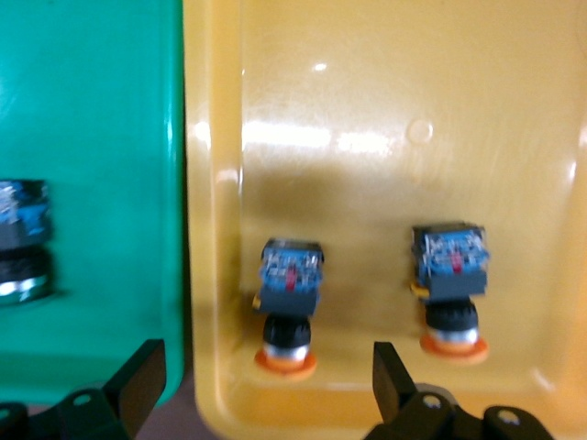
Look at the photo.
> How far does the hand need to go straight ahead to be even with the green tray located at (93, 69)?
Approx. 2.6 inches.
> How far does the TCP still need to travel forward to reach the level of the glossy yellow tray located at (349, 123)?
Approx. 2.5 inches.
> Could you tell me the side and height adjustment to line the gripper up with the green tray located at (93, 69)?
Shift it 4.4 inches left and 5.7 inches up.
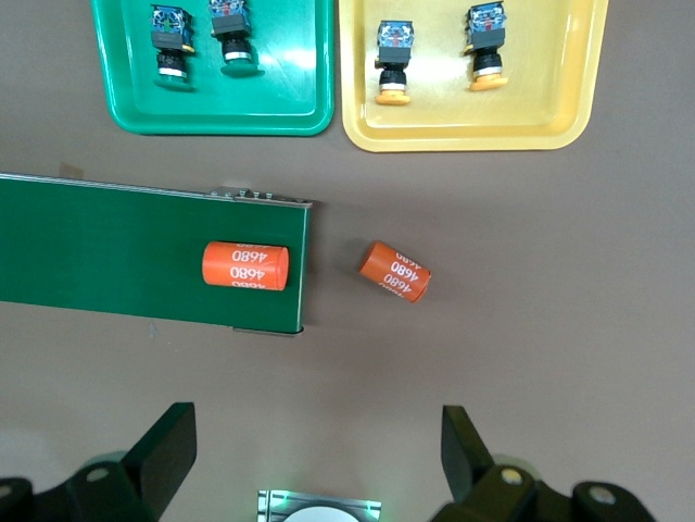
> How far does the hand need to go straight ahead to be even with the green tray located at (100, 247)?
Approx. 12.4 inches.
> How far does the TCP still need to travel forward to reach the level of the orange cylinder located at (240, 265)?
Approx. 11.3 inches.
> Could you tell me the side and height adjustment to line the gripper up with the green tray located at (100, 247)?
Shift it 10.5 inches left and 1.6 inches up.
